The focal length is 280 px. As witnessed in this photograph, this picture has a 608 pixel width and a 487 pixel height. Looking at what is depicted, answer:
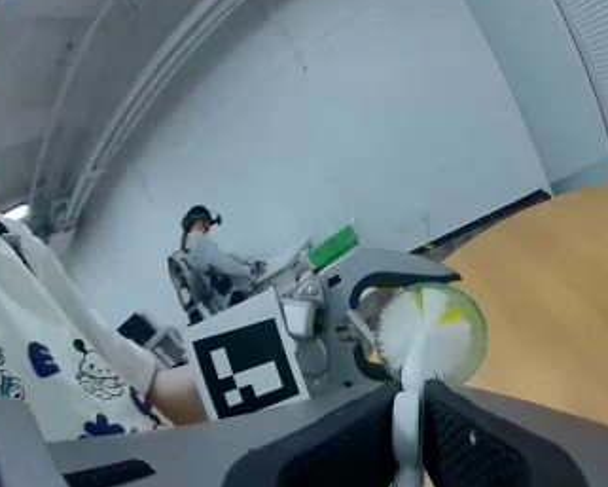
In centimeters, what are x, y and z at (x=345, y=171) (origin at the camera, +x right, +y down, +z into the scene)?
(31.2, -57.4, 225.2)

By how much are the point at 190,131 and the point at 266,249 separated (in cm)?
131.0

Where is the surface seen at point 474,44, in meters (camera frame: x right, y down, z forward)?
(1.036, -1.387, 1.464)

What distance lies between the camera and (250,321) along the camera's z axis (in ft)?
0.572

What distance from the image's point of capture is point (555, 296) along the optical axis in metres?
0.347

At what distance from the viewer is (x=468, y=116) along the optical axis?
168.4 cm

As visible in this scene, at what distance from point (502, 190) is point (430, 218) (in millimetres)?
623

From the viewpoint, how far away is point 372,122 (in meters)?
2.016

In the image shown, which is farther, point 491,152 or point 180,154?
point 180,154

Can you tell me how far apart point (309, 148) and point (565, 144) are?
1.825 metres

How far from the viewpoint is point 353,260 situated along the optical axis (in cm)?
21.1

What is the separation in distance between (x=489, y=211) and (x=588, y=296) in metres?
1.916

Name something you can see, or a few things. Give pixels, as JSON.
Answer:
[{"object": "bristles", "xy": [419, 323]}]

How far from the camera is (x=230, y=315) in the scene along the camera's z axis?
17.4 centimetres

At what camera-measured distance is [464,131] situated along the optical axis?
173.9 cm

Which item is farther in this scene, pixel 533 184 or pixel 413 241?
pixel 413 241

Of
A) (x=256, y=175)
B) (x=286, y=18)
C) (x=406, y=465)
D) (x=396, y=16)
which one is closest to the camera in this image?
(x=406, y=465)

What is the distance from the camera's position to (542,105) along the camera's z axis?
3.500 feet
